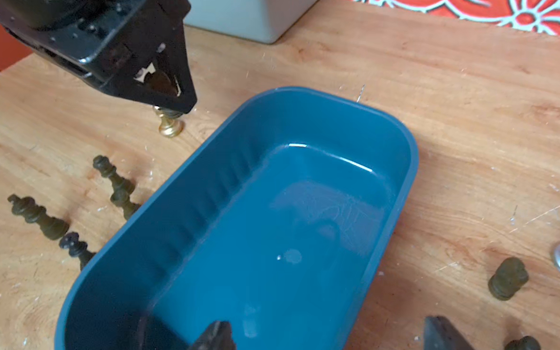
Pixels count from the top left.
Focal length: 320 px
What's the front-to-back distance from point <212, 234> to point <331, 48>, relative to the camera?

About 149 mm

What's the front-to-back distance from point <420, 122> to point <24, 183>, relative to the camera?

About 71 mm

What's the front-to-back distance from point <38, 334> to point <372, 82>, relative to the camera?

About 100 mm

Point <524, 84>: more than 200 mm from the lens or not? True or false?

True

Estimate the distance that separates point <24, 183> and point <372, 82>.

About 415 mm

